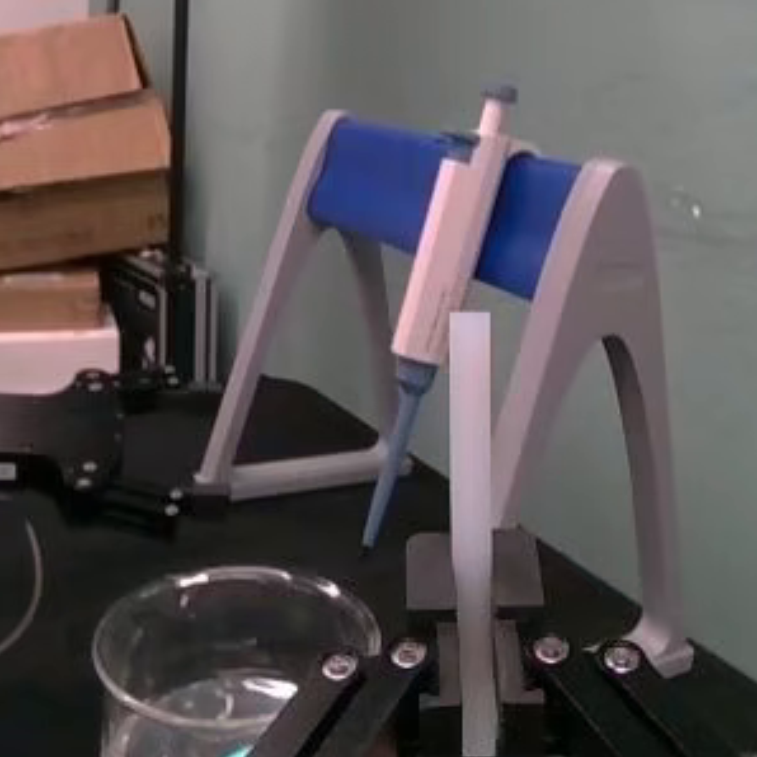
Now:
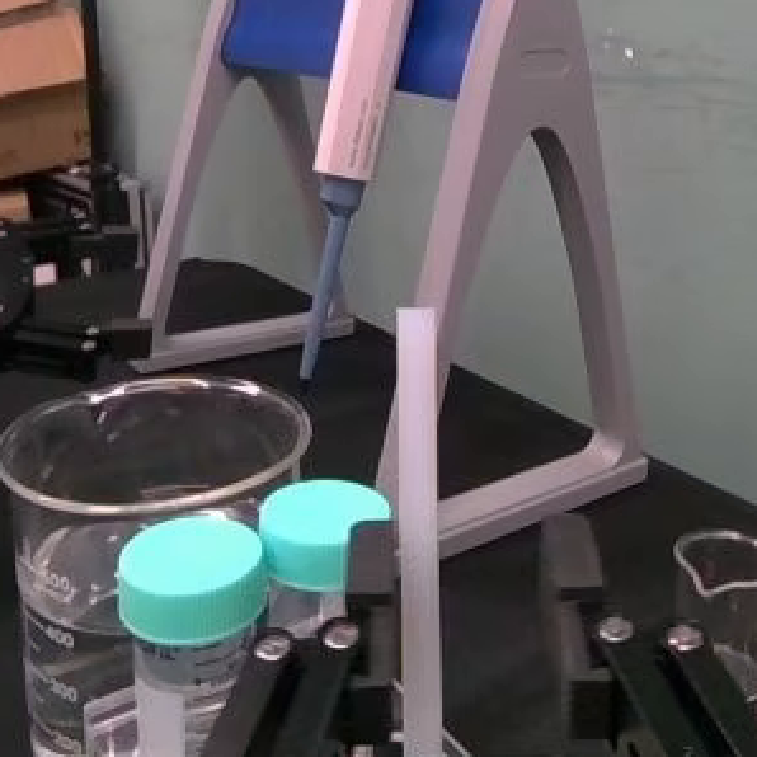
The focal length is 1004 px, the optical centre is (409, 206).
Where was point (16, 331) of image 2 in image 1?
[106, 490]
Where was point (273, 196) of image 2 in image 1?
[336, 301]
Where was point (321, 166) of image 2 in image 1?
[398, 347]
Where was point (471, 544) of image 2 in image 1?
hidden
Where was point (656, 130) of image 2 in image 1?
[719, 290]
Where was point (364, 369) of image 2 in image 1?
[424, 514]
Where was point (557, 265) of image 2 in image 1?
[613, 408]
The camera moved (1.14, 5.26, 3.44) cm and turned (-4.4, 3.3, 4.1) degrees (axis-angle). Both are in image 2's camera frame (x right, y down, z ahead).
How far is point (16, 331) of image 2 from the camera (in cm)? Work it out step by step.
Match in image 1: (106, 490)
Lens distortion: small
Without the rotation = (106, 490) rotated by (4.4, -3.3, -4.1) degrees = (67, 436)
Disparity in y = 436 - 331 = 105 px
Pixels from centre = 436 - 206 = 230 px
Depth = (focal length × move down - pixels from centre × move ahead) / disparity = (1004 × 5.26 - 230 × 3.44) / 105 = (5281.04 - 791.2) / 105 = 4489.84 / 105 = 42.8 cm
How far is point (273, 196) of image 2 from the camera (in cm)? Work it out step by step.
Match in image 1: (336, 301)
Lens distortion: small
Without the rotation = (336, 301) rotated by (4.4, -3.3, -4.1) degrees = (282, 231)
Disparity in y = 231 - 196 = 35 px
Pixels from centre = 231 - 206 = 25 px
Depth = (focal length × move down - pixels from centre × move ahead) / disparity = (1004 × 5.26 - 25 × 3.44) / 35 = (5281.04 - 86) / 35 = 5195.04 / 35 = 148.4 cm
